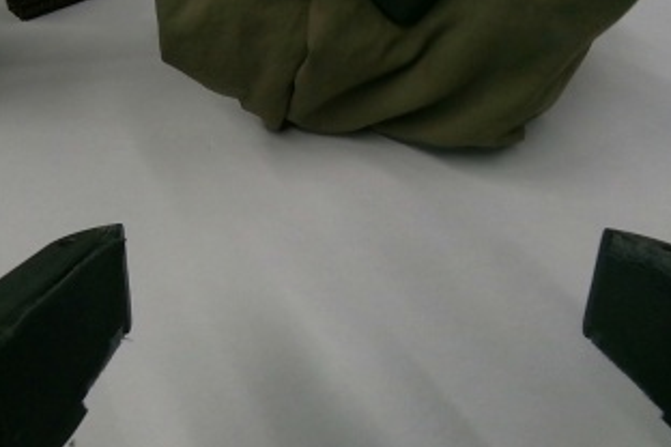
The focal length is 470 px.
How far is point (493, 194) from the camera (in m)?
0.181
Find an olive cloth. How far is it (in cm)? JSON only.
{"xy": [276, 33], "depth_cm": 17.5}
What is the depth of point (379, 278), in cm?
16.4
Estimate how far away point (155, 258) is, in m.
0.183
